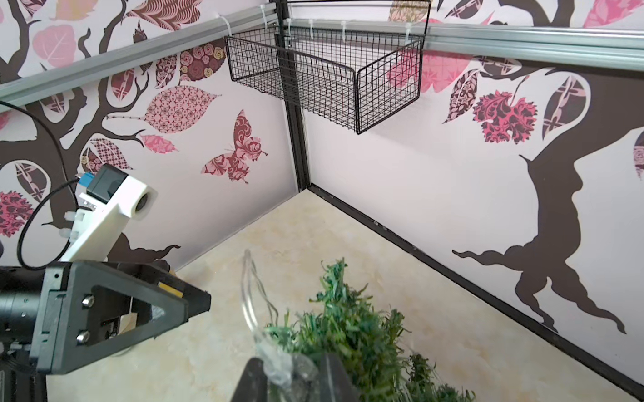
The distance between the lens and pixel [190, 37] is 57.7 centimetres.
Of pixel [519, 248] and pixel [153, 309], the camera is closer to pixel [153, 309].
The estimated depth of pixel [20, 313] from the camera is 21.2 centimetres.
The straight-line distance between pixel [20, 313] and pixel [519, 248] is 67.8 centimetres.
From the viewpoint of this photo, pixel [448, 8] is 46.8 centimetres away.
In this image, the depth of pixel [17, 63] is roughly 43.7 centimetres.
